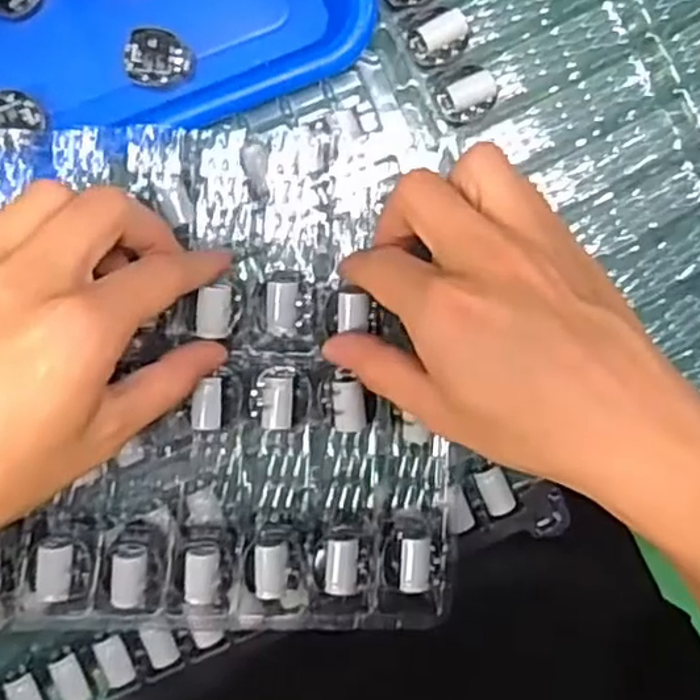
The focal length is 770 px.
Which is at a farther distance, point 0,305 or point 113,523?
point 113,523

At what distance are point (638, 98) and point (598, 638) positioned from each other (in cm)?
26.7

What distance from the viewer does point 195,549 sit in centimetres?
33.2

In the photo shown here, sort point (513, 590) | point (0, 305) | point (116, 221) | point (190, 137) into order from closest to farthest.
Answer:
point (0, 305) < point (116, 221) < point (190, 137) < point (513, 590)

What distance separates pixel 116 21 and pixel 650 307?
275 millimetres

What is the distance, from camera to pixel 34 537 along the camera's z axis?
1.114 ft

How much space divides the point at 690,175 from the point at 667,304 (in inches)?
2.44

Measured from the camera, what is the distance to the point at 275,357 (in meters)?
0.321

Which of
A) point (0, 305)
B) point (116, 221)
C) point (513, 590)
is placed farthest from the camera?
point (513, 590)

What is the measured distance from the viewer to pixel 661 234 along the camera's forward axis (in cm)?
34.5

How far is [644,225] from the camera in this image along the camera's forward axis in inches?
13.56

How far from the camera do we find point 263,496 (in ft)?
1.136

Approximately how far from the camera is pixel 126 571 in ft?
1.084

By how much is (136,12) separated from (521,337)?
228mm

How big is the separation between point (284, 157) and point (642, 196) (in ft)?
0.546

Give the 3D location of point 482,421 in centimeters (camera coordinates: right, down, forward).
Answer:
(4.5, 2.2, 25.5)

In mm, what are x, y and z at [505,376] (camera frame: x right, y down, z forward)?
(51, 8, 245)

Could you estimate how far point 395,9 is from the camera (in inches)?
12.73

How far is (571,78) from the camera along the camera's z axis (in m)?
0.338

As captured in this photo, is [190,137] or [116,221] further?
[190,137]

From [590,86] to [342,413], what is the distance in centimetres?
18.8

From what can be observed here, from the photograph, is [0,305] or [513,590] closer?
[0,305]

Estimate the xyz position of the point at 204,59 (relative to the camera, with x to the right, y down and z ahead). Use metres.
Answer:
(-0.064, -0.131, 0.341)
